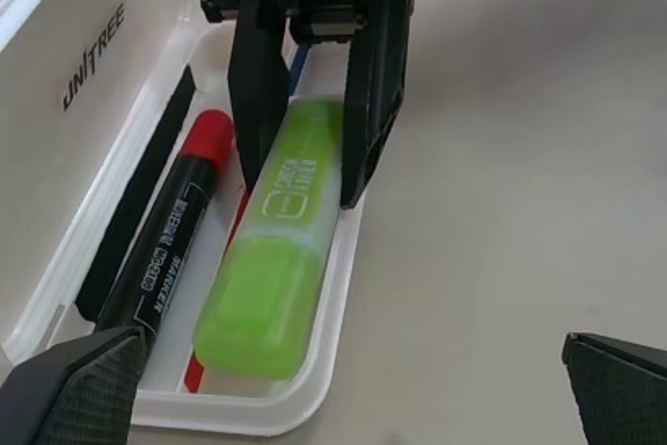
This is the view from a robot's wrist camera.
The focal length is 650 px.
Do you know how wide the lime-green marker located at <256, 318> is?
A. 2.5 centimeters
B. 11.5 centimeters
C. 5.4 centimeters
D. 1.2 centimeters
A
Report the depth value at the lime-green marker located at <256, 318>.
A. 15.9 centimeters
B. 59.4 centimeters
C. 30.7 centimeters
A
